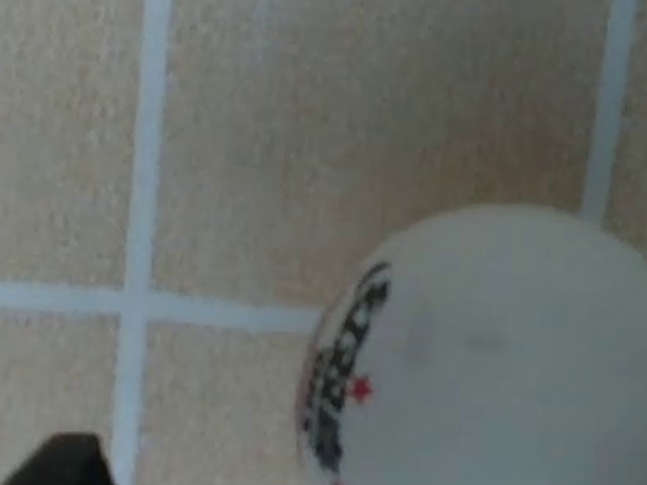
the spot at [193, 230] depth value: 0.155 m
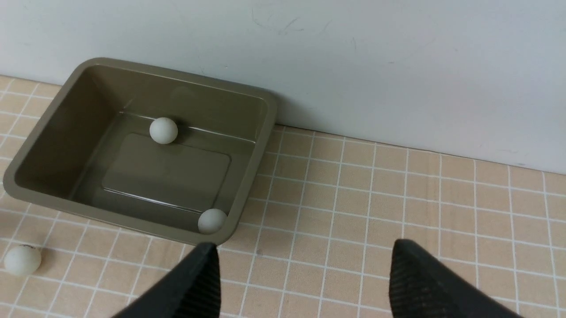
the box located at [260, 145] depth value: 0.510 m
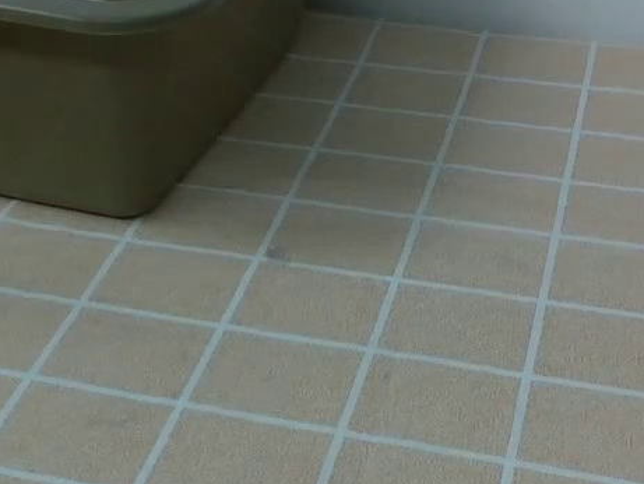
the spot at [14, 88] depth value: 0.413 m
